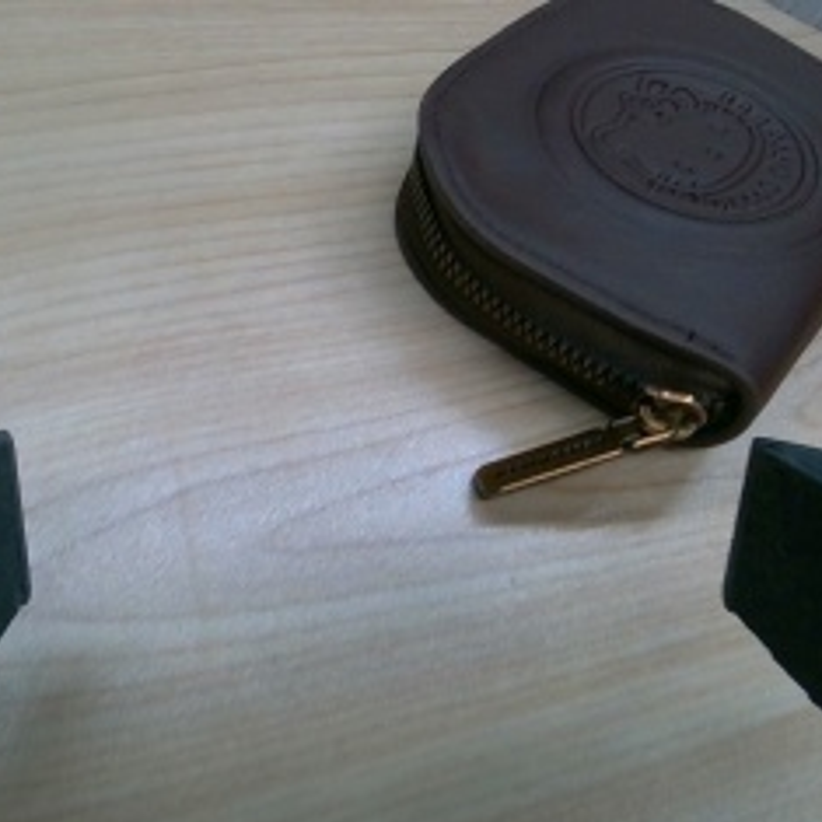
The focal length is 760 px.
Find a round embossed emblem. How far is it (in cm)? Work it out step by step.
Pixel: (683, 138)
Edges: (583, 87), (805, 199)
Size in pixels = √((805 − 583)² + (199 − 87)²) = 249 px
Physical size ≈ 4.8 cm
Distance from the camera = focal length × physical size / size in pixels = 760 × 4.8 / 249 = 14.7 cm
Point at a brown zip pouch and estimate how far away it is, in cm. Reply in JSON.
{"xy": [662, 180], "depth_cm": 14.2}
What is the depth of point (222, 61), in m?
0.190
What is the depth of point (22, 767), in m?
0.102
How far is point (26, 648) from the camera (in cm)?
11.0
